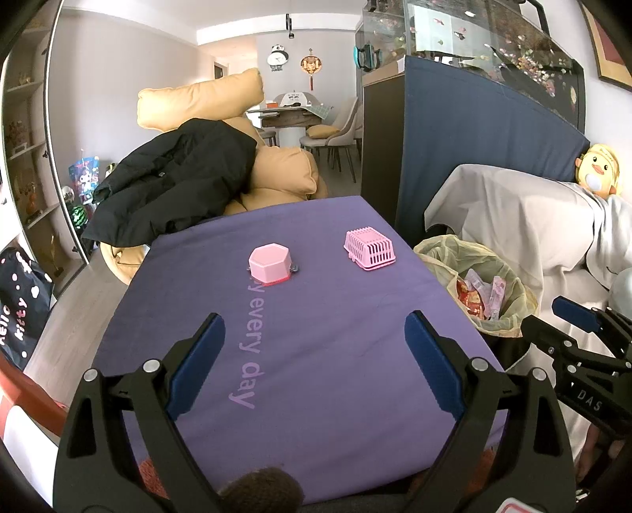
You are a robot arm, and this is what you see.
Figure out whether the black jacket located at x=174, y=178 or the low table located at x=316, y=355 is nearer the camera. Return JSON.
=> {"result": "low table"}
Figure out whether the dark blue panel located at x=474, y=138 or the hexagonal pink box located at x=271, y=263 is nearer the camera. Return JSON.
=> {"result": "hexagonal pink box"}
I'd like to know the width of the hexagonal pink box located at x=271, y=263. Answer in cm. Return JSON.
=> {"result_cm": 6.4}
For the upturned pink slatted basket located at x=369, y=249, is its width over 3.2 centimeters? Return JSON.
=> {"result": true}
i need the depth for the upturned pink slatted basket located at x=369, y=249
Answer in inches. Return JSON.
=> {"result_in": 14.3}
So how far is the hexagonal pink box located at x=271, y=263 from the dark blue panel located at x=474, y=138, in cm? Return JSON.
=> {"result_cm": 60.7}
